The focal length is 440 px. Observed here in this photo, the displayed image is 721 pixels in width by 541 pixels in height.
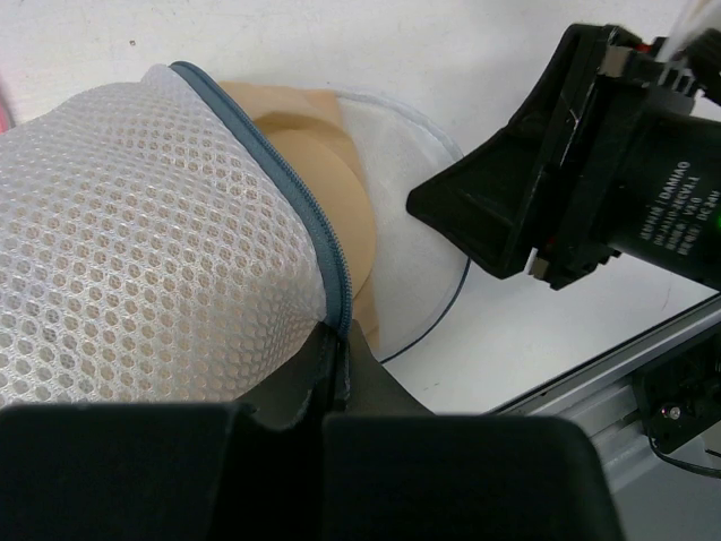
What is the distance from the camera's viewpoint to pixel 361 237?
210 mm

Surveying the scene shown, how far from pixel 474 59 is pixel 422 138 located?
0.079 m

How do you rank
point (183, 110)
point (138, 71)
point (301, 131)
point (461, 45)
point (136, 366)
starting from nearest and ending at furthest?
point (136, 366), point (183, 110), point (301, 131), point (138, 71), point (461, 45)

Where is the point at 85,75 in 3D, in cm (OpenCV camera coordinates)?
(-14.5, -10.3, 23.1)

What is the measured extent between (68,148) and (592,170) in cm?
17.1

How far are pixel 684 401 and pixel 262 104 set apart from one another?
38.2 cm

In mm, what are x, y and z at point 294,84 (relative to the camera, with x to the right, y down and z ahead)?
(-40, -112, 267)

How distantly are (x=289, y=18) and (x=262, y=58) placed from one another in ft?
0.103

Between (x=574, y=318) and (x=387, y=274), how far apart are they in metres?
0.165

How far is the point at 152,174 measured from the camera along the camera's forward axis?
12.1cm

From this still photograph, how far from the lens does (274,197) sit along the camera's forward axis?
0.415ft

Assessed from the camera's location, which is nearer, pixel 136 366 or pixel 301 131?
pixel 136 366

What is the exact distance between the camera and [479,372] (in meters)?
0.304

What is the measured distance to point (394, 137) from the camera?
271 mm

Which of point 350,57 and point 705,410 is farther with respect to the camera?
point 705,410

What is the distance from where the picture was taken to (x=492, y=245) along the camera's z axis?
0.207 meters

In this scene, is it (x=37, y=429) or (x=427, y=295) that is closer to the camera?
(x=37, y=429)

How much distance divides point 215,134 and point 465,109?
0.724 feet

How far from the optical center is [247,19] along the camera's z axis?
259mm

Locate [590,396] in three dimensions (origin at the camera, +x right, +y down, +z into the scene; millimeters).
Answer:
(176, 97, 336)

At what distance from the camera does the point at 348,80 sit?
0.911 ft

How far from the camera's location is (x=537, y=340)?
320mm

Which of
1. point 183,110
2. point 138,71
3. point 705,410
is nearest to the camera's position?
point 183,110
